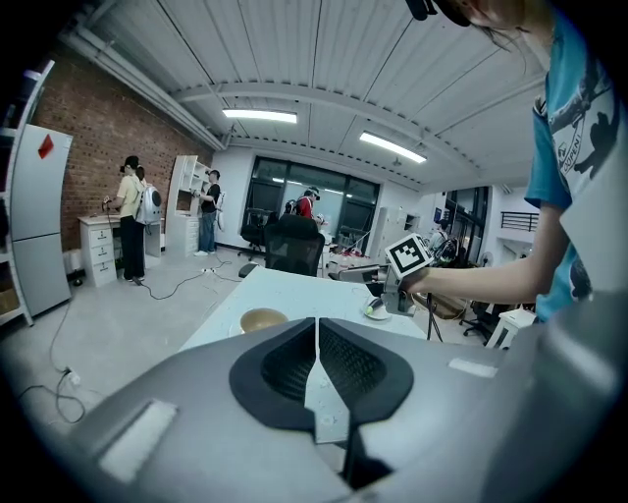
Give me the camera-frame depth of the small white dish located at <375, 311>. Approx. 542 millimetres.
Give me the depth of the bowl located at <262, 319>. Approx. 354 millimetres.
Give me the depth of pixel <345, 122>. Approx. 2045 millimetres.
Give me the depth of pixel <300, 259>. Approx. 1206 millimetres.
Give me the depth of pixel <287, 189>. Approx. 3737 millimetres.
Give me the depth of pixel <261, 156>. Approx. 3513 millimetres.
